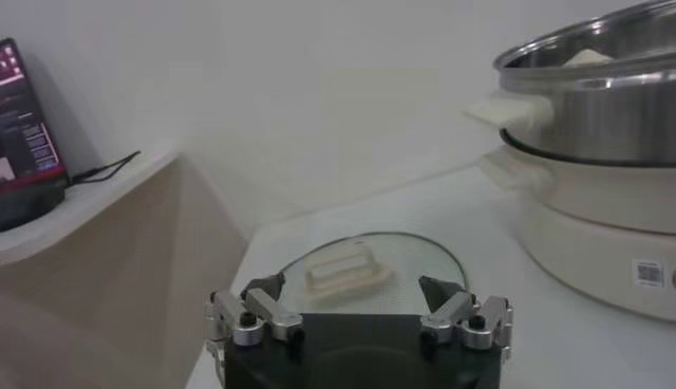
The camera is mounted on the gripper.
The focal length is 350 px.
Q1. The point at (375, 195) or the cover at (354, 273), farther from camera?
A1. I think the point at (375, 195).

Q2. The point at (170, 99) or the steamer at (602, 159), farther from camera?
A2. I think the point at (170, 99).

Q3. The point at (452, 165) or the point at (275, 363), farther from camera?
A3. I think the point at (452, 165).

Q4. The point at (520, 286) or the point at (74, 177), farther from camera?
A4. I think the point at (74, 177).

Q5. How far away does the point at (134, 121) sit from the point where this was shot (cm)?
A5. Its depth is about 63.3 centimeters.

